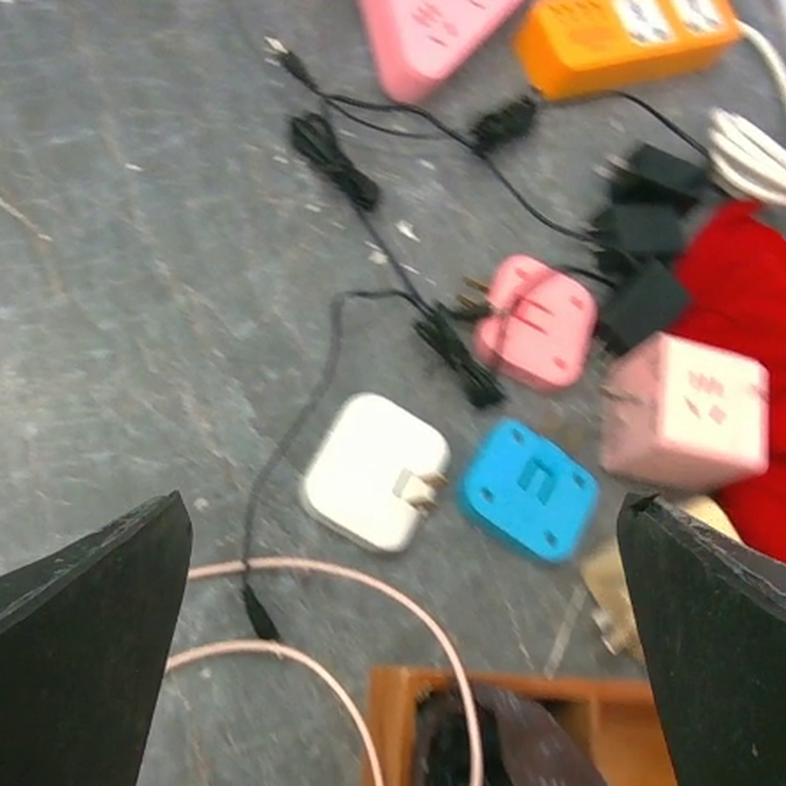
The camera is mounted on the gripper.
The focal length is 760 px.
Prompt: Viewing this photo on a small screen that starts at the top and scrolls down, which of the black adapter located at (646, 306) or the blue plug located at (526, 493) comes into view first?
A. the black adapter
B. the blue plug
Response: A

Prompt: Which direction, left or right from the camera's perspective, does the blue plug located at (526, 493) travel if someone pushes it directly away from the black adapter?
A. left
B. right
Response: A

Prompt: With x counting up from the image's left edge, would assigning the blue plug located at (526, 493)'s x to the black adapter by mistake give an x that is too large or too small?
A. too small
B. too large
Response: A

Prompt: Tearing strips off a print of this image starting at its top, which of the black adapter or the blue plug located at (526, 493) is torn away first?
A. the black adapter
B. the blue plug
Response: A

